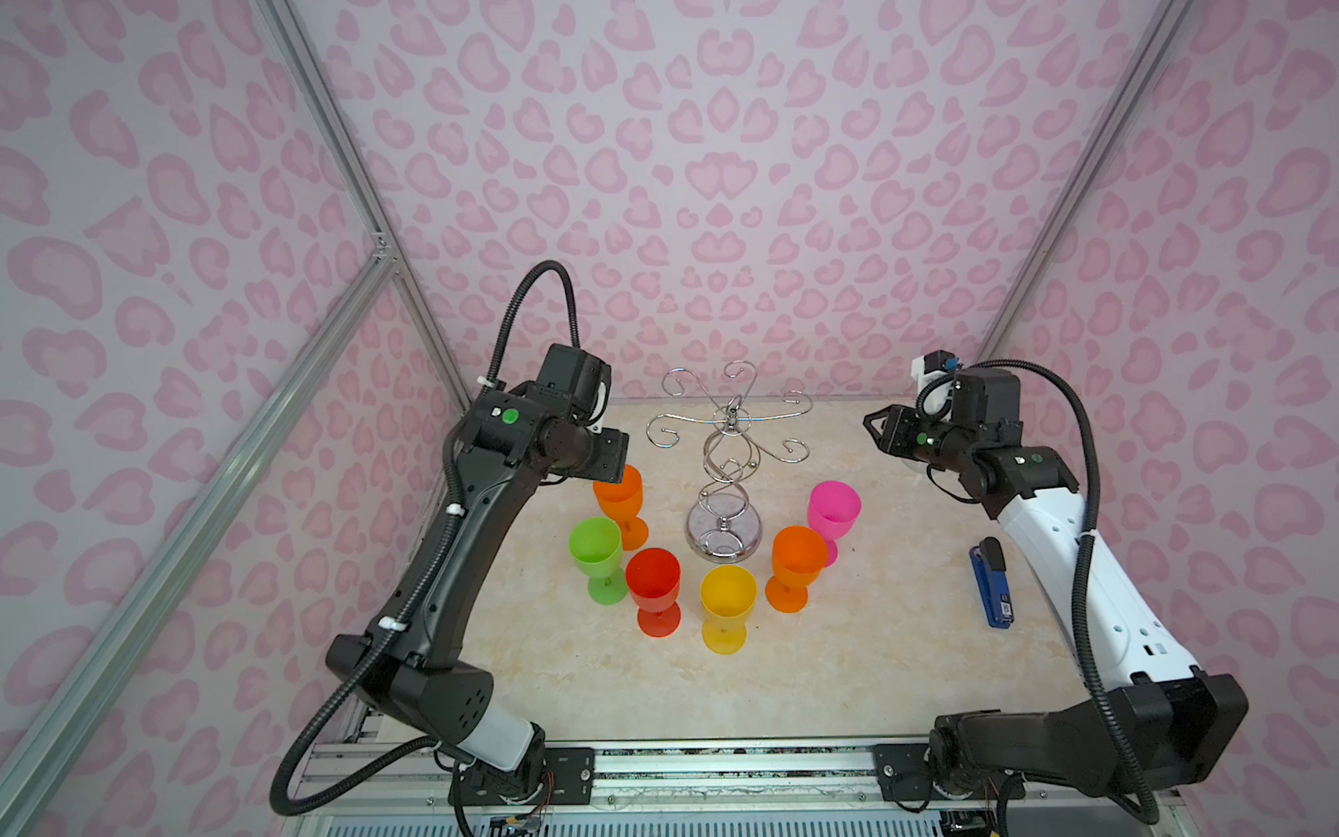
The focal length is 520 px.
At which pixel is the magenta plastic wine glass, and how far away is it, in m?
(833, 508), 0.897 m
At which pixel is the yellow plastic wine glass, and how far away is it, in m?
(729, 593), 0.814 m
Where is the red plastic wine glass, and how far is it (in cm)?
(657, 577), 79.5 cm
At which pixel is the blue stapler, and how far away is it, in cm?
(989, 558), 92.0 cm
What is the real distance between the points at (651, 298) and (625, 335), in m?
0.11
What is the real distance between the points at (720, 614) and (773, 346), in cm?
63.4
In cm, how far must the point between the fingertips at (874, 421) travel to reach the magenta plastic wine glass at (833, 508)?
18.5
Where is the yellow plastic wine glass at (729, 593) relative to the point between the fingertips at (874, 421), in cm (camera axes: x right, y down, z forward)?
-21.6, 26.6, 2.9
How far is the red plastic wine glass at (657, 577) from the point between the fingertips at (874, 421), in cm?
40.3
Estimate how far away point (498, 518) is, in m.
0.46
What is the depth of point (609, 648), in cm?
87.1
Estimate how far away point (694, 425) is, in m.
0.75
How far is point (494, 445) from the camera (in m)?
0.47
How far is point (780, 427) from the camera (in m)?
1.17
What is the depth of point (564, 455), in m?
0.51
